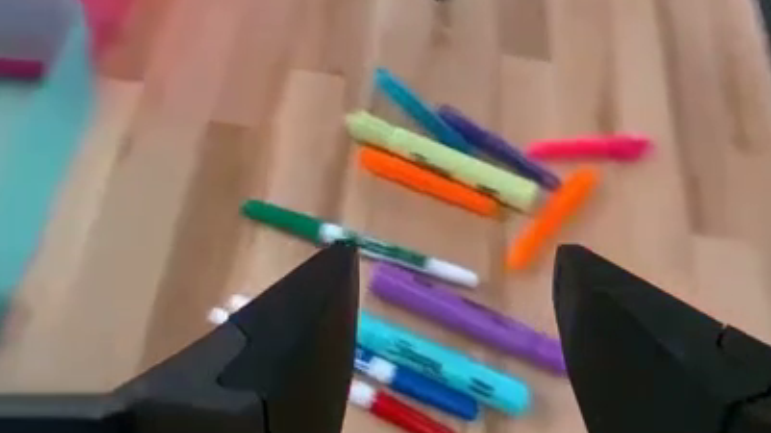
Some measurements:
Query: In the camera's view, which way would the purple marker seen at <487, 141> need to slide to line up with the green marker seen at <281, 218>: left or right?
(a) right
(b) left
Result: b
Query: Would shifting the purple marker seen at <487, 141> a little to the left in the picture bring it closer to the green marker seen at <281, 218> there?
(a) yes
(b) no
Result: a
